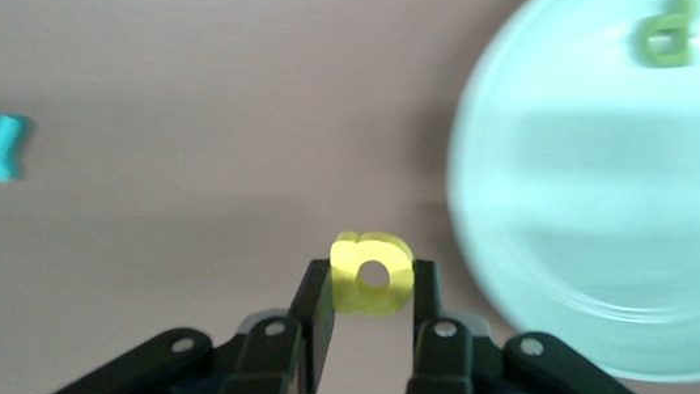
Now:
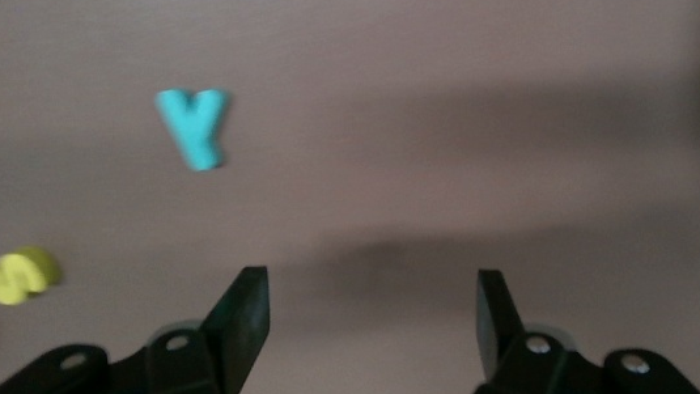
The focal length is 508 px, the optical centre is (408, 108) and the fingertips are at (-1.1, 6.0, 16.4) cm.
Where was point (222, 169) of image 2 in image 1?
[19, 181]
